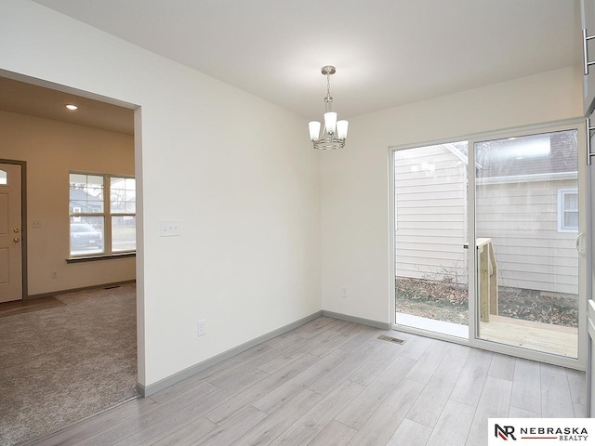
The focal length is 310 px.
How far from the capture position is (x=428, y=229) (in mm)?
3762

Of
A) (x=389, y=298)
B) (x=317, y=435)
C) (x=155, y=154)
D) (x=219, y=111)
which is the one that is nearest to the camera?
(x=317, y=435)

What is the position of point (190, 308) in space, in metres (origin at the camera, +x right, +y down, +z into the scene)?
(-0.96, 0.77, 2.75)

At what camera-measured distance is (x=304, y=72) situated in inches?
112

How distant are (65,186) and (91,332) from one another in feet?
9.96

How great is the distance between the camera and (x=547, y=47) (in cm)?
245

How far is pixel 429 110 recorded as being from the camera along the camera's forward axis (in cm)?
351

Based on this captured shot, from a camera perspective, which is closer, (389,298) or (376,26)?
(376,26)

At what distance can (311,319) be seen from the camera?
13.8 feet

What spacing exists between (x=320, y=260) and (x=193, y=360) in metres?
2.18

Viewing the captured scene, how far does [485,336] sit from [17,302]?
6.67 metres

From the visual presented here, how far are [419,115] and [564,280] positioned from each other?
219 centimetres

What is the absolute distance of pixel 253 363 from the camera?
9.71 feet

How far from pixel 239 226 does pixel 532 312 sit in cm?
308

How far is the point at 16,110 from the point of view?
4.74 metres

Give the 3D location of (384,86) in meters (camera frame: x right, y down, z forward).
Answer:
(0.89, -1.39, 3.15)

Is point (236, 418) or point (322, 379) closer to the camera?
point (236, 418)

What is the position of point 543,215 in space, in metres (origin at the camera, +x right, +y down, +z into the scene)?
(2.38, -0.08, 2.98)

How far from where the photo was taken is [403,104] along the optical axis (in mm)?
3664

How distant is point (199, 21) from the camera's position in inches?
83.0

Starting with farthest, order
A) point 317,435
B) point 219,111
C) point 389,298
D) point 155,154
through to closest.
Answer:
point 389,298 > point 219,111 > point 155,154 > point 317,435

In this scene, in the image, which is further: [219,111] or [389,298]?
[389,298]

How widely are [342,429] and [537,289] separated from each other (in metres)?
2.42
